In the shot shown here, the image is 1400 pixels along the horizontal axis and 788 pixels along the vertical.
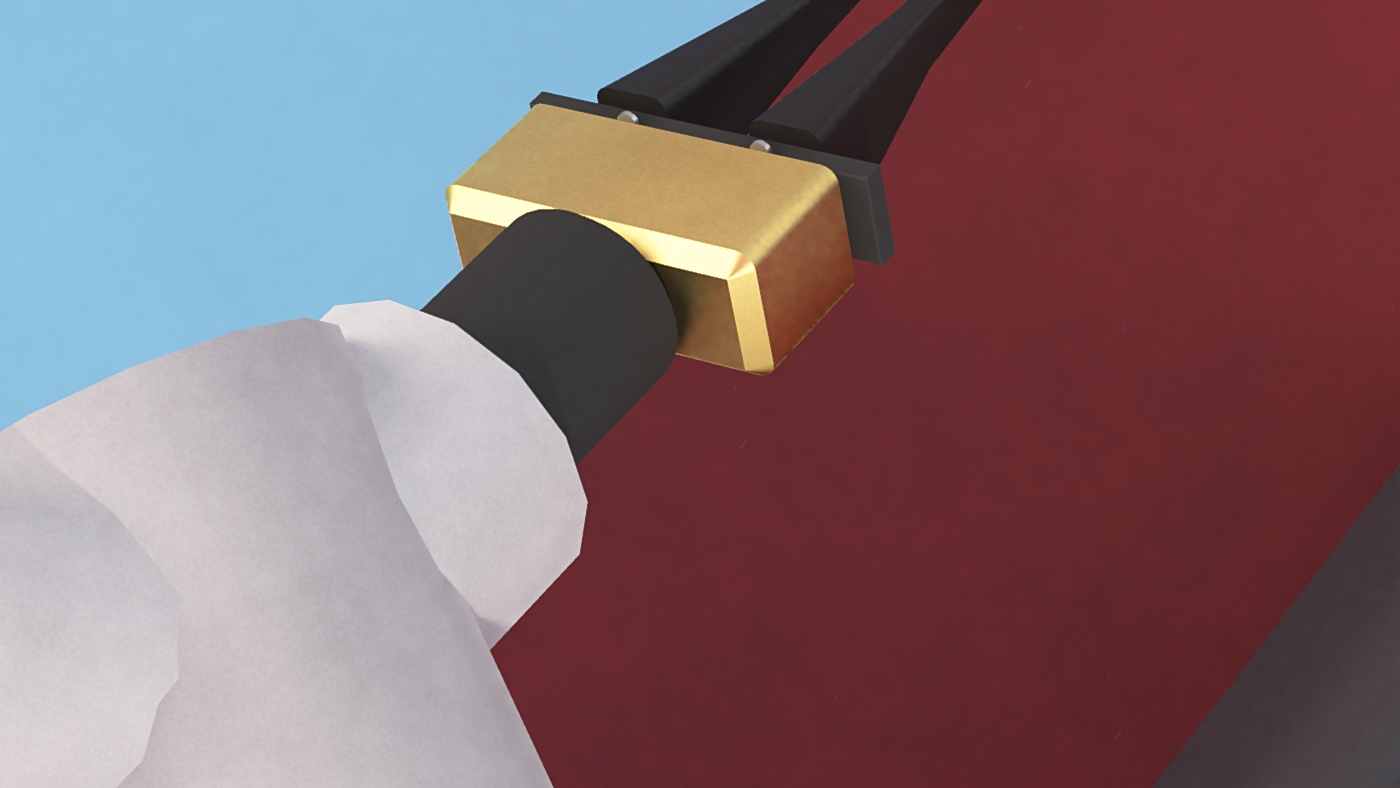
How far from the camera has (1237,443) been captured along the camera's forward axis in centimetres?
213.2

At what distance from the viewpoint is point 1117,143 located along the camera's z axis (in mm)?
2157

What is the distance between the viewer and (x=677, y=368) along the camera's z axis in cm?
214.0

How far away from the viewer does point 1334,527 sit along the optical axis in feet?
6.970

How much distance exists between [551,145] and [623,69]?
396 mm

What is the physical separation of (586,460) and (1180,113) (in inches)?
14.21

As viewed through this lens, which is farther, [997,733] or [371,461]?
[997,733]

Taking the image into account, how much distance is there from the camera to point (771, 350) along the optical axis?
2.751 ft

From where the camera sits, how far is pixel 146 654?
2.380ft

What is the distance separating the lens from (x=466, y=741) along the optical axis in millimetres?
744

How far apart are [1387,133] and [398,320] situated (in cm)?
143.2

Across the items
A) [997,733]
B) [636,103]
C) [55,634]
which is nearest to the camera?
[55,634]

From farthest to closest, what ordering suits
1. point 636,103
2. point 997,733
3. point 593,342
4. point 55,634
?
1. point 997,733
2. point 636,103
3. point 593,342
4. point 55,634

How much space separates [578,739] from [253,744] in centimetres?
138.9

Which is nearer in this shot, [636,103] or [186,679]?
[186,679]

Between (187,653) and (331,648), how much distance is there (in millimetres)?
26

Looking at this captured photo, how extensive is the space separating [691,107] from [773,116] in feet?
0.091

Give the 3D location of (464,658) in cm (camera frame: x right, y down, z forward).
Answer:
(-4.3, 4.8, 75.4)

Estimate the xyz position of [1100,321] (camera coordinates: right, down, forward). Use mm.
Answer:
(208, -38, 2142)

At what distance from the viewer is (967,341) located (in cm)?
214.1

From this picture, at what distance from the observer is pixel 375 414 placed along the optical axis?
77.3cm

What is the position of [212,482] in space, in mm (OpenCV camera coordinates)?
(-87, 16, 736)

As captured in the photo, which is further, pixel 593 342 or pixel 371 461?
pixel 593 342
